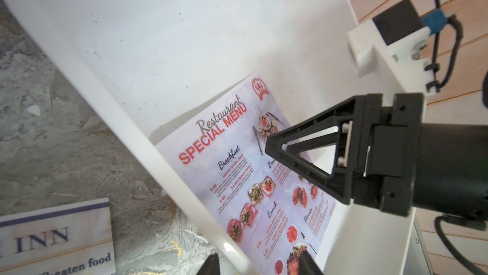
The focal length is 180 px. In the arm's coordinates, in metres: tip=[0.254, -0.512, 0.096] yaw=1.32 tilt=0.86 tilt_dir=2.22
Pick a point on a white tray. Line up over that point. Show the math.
White tray: pixel (200, 44)
Spot straight below the gripper: (252, 256)
Offset right in the picture ≈ -0.016 m
Offset up in the picture ≈ 0.153 m
Picture right, in the arm's axes = (cos(yaw), sin(yaw)) = (cos(1.32), sin(1.32)) = (0.248, 0.969)
Picture up, in the arm's axes = (-sin(yaw), cos(yaw)) = (-0.969, 0.248)
Move = offset right · picture right + offset up · picture up = -0.016 · (0.248, 0.969) + 0.153 · (-0.969, 0.248) = (-0.152, 0.022) m
Goal = tip + move = (0.254, -0.512) + (-0.152, 0.022) = (0.102, -0.490) m
Distance to move = √((-0.152)² + 0.022²) = 0.154 m
Lined up to begin with (within 0.02 m)? 0.154 ≥ 0.02, so no
